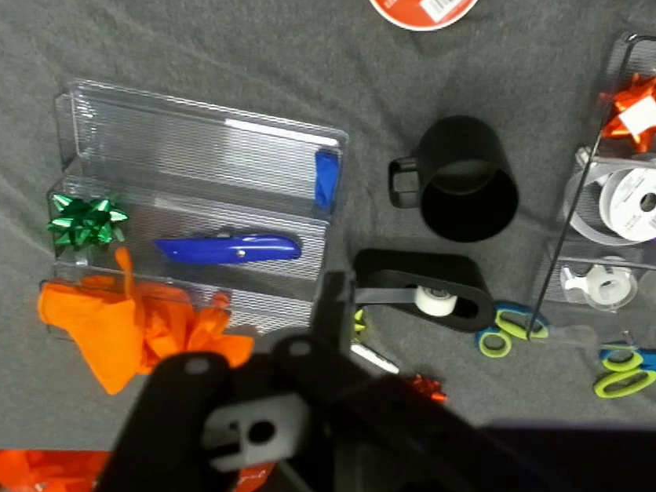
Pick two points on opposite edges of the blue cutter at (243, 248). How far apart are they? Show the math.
True size ≈ 13.0 cm
Endpoints: (164, 253), (299, 245)
Size in the image = √((299 - 164)² + (253 - 245)²) = 135 px
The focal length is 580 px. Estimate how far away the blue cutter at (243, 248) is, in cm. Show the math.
Depth = focal length · true size / size in the image = 580 · 13.0 / 135 = 55.9 cm
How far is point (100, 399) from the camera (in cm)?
76.6
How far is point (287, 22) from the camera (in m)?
0.489
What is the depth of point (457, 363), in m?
0.719
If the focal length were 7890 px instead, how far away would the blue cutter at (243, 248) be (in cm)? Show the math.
Depth = focal length · true size / size in the image = 7890 · 13.0 / 135 = 759.8 cm
